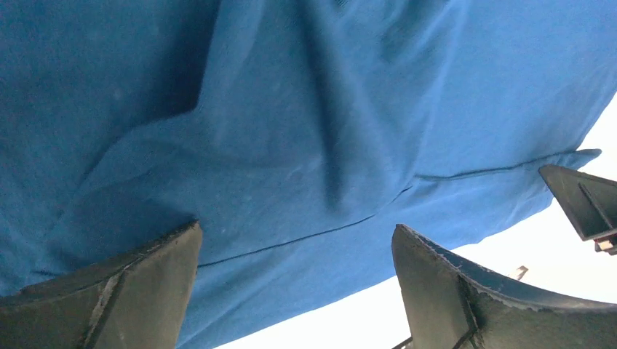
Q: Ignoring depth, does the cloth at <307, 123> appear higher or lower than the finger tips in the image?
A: Higher.
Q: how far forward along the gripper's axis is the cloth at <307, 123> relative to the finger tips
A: 37 millimeters.
